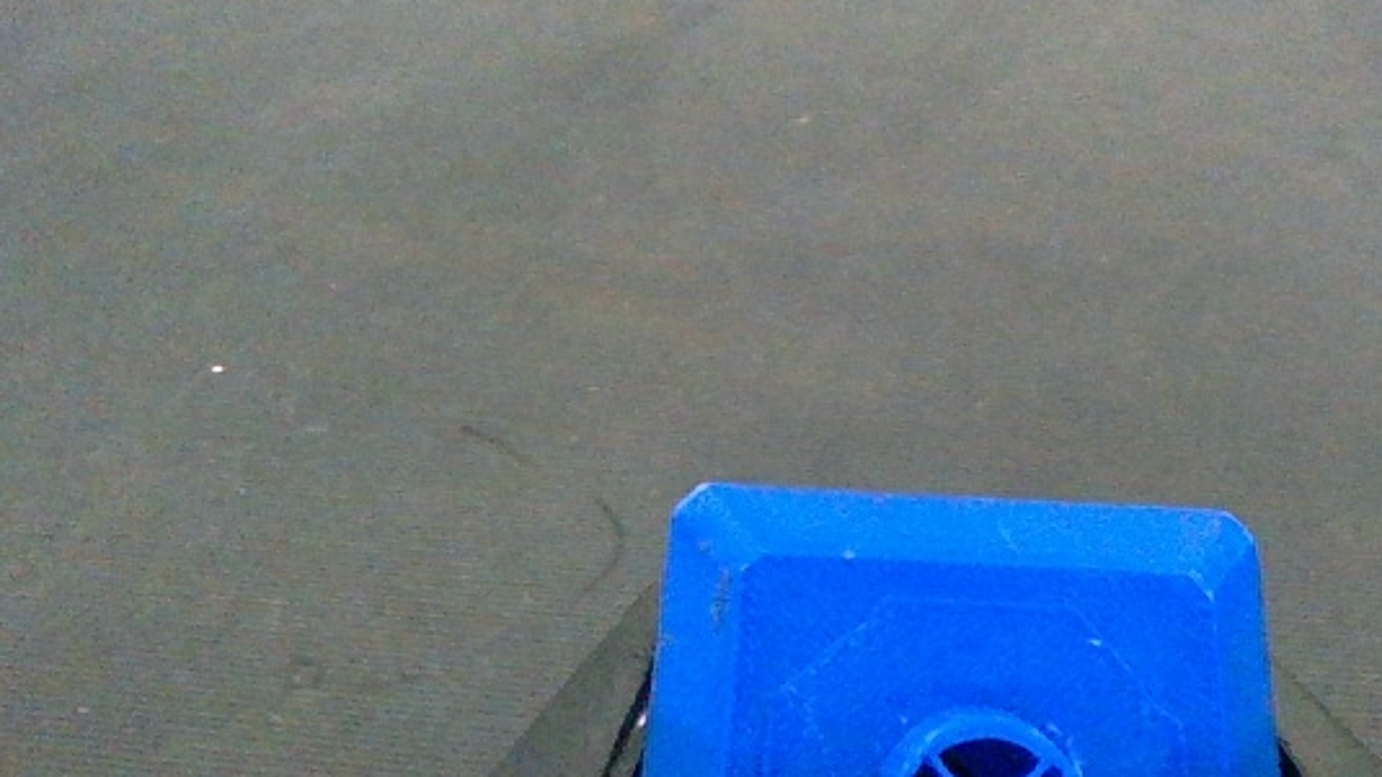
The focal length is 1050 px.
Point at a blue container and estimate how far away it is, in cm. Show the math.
Pixel: (964, 726)
Endpoints: (652, 718), (1272, 718)
Size in the image = 1272 - 652 = 620 px
Real size ≈ 4.3 cm
Depth = focal length · real size / size in the image = 1050 · 4.3 / 620 = 7.3 cm
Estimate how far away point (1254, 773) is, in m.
0.071
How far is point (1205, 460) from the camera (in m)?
0.369
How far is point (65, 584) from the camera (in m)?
0.360
